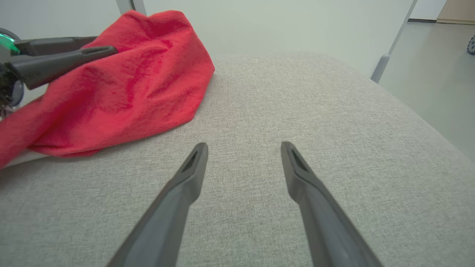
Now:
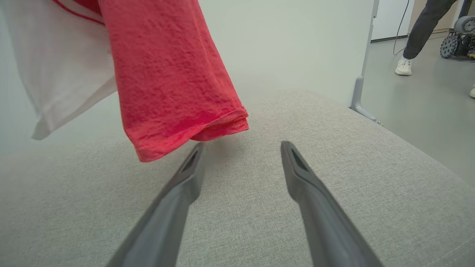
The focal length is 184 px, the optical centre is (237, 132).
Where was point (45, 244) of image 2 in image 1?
out of view
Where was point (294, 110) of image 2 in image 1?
[319, 78]
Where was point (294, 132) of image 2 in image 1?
[319, 108]
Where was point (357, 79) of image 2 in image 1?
[382, 57]
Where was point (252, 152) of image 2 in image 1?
[261, 126]
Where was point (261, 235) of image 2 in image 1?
[264, 252]
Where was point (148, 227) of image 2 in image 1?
on the gripper
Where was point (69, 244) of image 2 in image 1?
out of view
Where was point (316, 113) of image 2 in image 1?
[347, 87]
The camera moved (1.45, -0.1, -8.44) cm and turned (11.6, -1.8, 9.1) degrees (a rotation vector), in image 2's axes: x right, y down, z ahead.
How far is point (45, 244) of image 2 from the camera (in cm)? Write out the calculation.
Same point in image 1: out of view, so can't triangulate
Depth by eye ≈ 21.4 cm
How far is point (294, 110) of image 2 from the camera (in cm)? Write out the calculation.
Same point in image 1: (319, 78)
Lens distortion: small
With the camera's turn undone = (319, 78) rotated by (-11.6, 1.8, -9.1) degrees = (316, 104)
Disparity in x = 316 − 294 = 22 px
Pixels from centre = 316 − 237 = 79 px
Depth = (focal length × move right − pixels from centre × move ahead) ÷ disparity = (184 × 1.45 − 79 × (-8.44)) ÷ 22 = (266.8 − (-666.76)) ÷ 22 = 933.56 ÷ 22 = 42.4 cm
